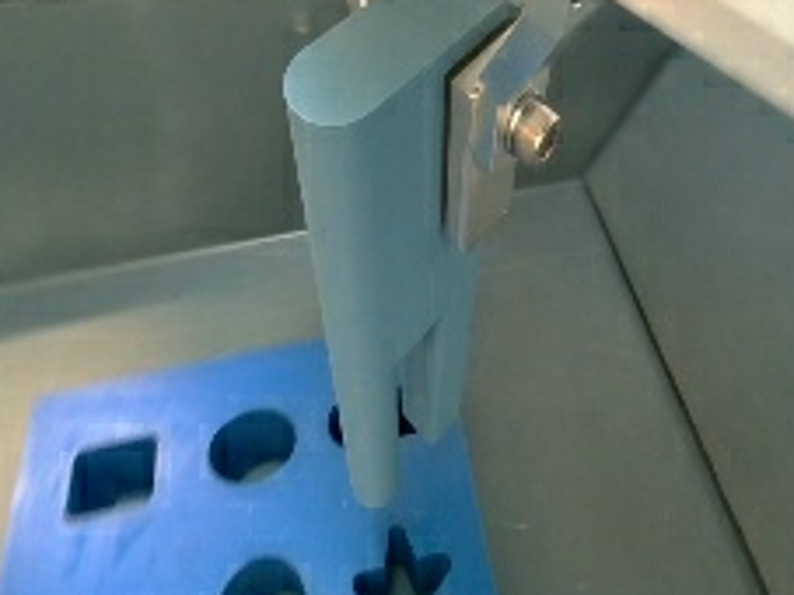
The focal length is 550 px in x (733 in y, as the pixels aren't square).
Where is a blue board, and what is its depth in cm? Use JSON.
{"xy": [138, 547], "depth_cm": 26.0}
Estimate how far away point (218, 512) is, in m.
0.268
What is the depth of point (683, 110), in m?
0.387
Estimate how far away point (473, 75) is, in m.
0.114
